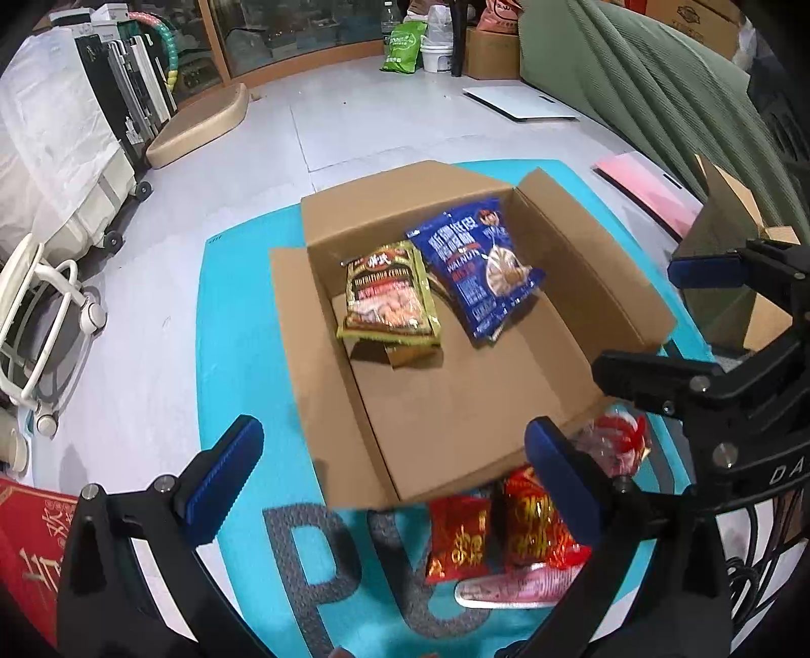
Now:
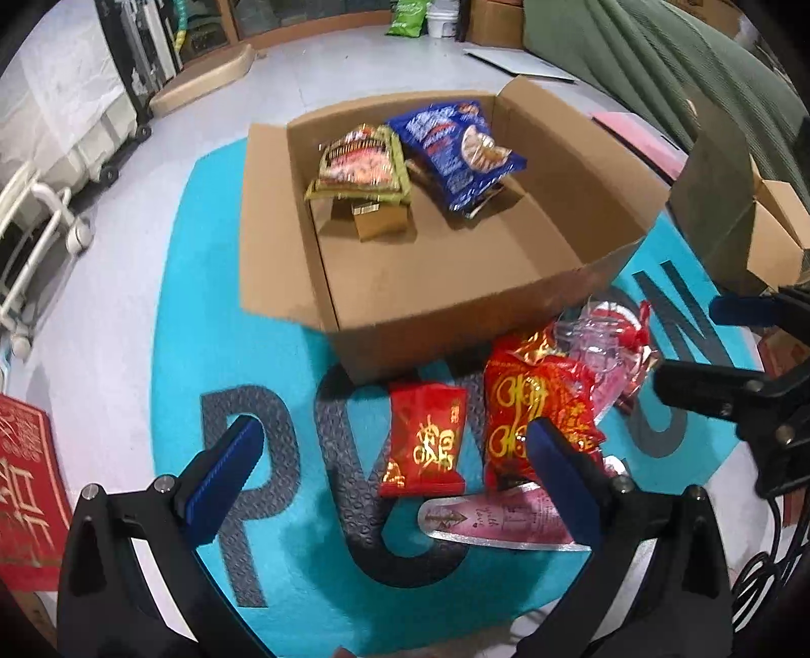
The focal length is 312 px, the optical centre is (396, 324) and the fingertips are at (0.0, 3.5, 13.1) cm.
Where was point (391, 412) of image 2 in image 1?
[431, 522]
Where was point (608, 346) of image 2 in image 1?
[608, 451]
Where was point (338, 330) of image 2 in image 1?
[399, 501]
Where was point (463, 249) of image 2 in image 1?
[489, 374]
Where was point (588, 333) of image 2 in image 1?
[593, 441]
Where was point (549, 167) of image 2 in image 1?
[566, 280]
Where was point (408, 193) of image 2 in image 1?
[438, 335]
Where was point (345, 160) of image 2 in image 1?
[373, 293]
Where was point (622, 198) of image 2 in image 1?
[632, 321]
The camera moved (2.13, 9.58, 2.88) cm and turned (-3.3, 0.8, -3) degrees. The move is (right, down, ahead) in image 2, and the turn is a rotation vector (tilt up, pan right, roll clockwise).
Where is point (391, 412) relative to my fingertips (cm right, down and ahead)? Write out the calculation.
In image 1: (431, 522)
Lens distortion: too large to triangulate
Depth ~ 20.4 cm
Right of the camera = (x - centre x) * depth / focal length = (391 - 396) * 20.4 / 312 = -0.3 cm
Down from the camera = (y - centre y) * depth / focal length = (412 - 324) * 20.4 / 312 = 5.8 cm
Offset = (right, down, depth) - fingertips = (-0.3, 5.8, 20.4) - (0.0, 3.5, 13.1) = (-0.3, 2.3, 7.3) cm
Between the fingers? no
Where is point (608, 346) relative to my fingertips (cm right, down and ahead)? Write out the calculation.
In image 1: (608, 451)
Lens distortion: too large to triangulate
Depth ~ 19.0 cm
Right of the camera ~ 15.5 cm
Down from the camera ~ 1.6 cm
Offset = (right, down, depth) - fingertips = (15.5, 1.6, 19.0) - (0.0, 3.5, 13.1) = (15.5, -1.9, 5.9) cm
Between the fingers? no
